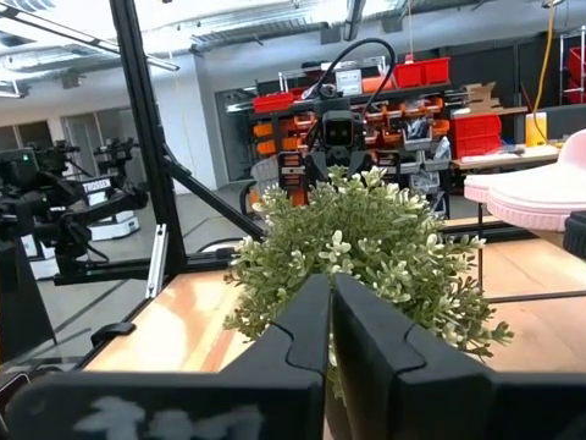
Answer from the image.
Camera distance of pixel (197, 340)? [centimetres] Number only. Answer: 50.7
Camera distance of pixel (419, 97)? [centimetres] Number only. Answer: 207.2
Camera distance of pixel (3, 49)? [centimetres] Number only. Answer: 422.3
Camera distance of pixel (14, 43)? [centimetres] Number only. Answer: 424.8
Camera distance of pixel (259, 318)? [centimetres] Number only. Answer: 26.5
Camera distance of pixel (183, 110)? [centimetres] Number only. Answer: 482.8
